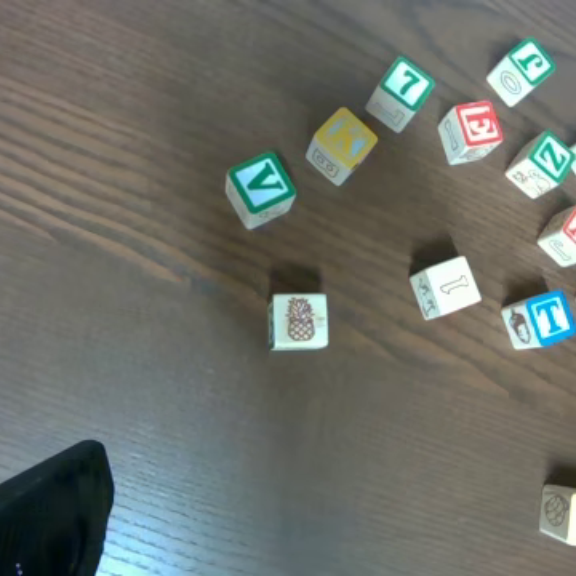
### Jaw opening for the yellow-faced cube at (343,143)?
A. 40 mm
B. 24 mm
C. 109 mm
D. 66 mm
A

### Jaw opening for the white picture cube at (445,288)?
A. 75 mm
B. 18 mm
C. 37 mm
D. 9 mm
C

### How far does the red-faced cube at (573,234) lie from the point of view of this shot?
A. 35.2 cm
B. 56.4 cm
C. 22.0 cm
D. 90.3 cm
A

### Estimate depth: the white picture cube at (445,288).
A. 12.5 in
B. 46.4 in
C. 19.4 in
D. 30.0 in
A

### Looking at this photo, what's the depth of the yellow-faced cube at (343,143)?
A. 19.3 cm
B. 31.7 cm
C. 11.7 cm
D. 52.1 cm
B

